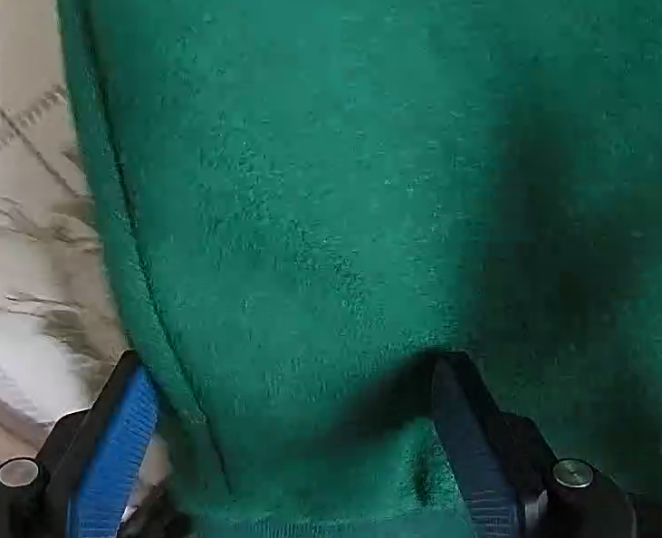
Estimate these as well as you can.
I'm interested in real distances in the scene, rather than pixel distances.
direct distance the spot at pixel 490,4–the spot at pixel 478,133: 21 mm.
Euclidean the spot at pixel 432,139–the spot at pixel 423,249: 19 mm.
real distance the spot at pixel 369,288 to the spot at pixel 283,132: 31 mm.
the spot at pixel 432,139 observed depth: 87 mm.
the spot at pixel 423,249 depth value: 96 mm.
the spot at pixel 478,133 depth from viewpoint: 86 mm.
